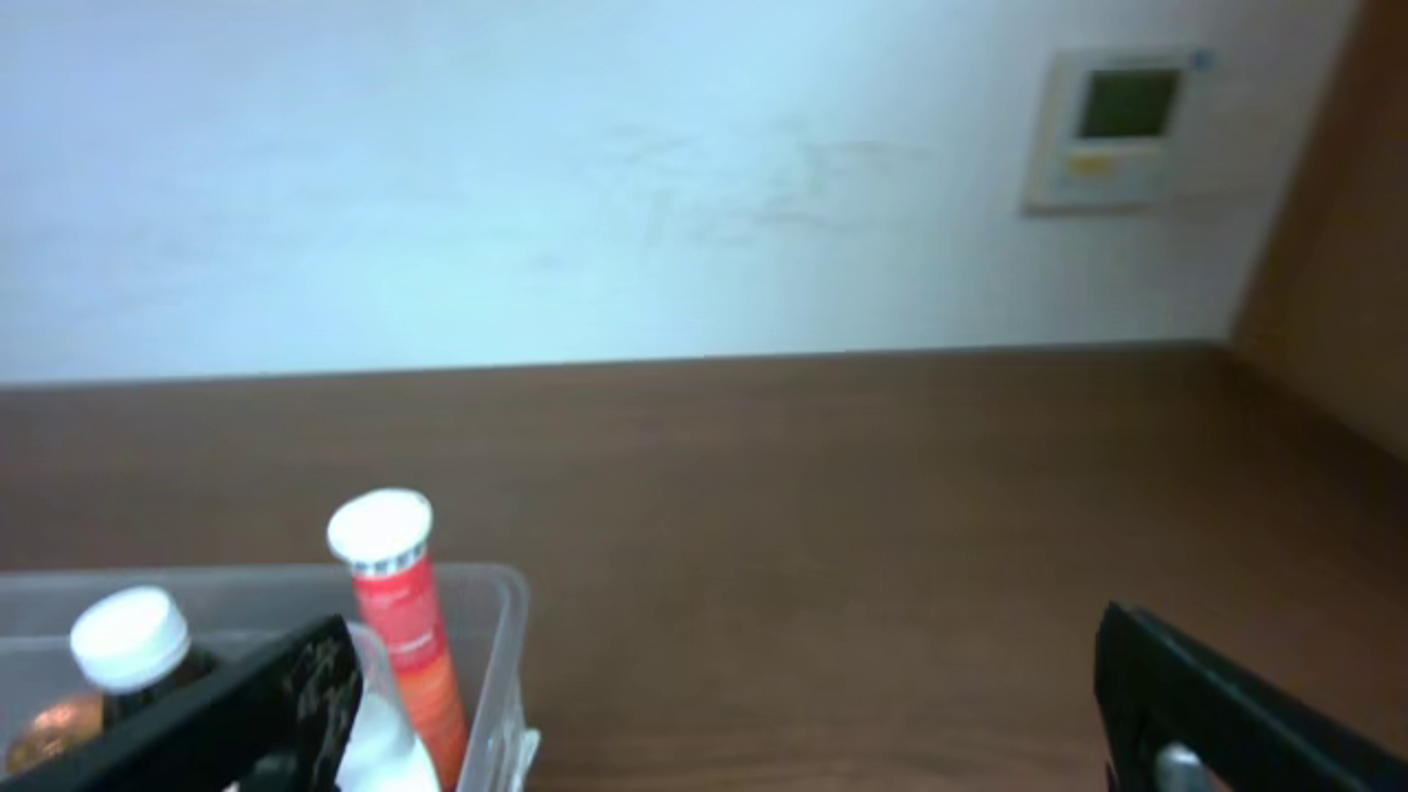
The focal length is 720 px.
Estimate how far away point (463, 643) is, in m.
0.300
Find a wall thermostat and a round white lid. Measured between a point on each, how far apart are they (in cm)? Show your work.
Wall thermostat: at (1116, 102), depth ≈ 57.5 cm
Round white lid: at (128, 639), depth ≈ 23.1 cm
Gap in the image plane ≈ 61.5 cm
Depth gap = 57.5 - 23.1 = 34.4 cm
Straight-line distance = √(gap in the image plane² + depth gap²) = √(61.5² + 34.4²) = 70.5 cm
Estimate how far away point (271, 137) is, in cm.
55.5
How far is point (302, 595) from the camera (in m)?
0.290
